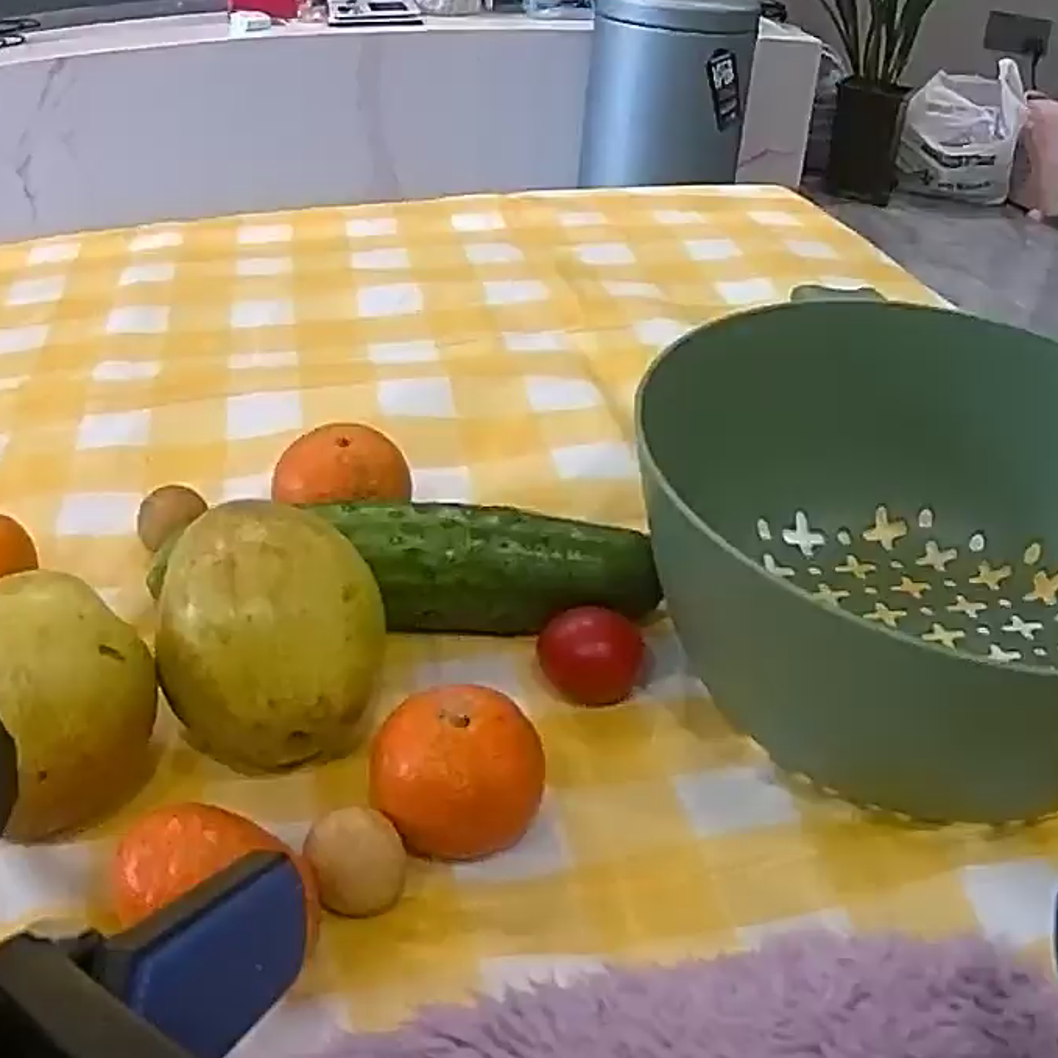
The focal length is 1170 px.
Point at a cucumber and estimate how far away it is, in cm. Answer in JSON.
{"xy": [454, 567], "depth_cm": 31.0}
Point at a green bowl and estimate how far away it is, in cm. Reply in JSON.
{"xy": [955, 560], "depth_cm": 36.9}
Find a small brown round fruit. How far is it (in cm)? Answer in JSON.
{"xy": [351, 856], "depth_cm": 23.1}
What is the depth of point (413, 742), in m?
0.246
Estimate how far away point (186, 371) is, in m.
0.467
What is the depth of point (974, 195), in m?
2.139
